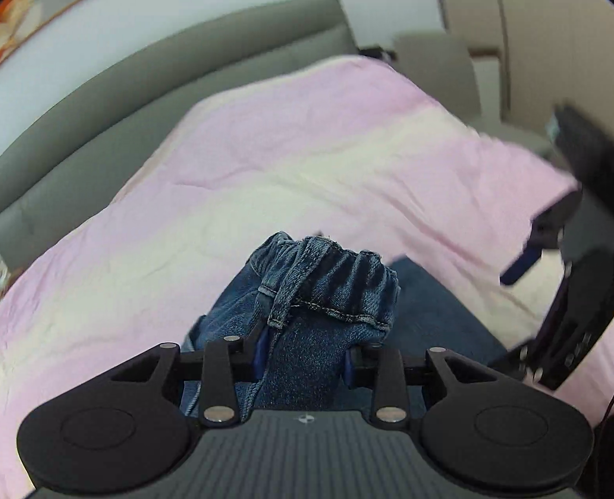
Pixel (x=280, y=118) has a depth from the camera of 76.0 centimeters.
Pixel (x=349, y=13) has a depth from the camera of 109.3 centimeters.
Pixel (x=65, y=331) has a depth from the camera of 42.8 centimeters.
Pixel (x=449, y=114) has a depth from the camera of 60.4 centimeters.
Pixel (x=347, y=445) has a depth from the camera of 5.0 centimeters.
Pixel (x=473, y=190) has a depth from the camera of 41.0 centimeters.
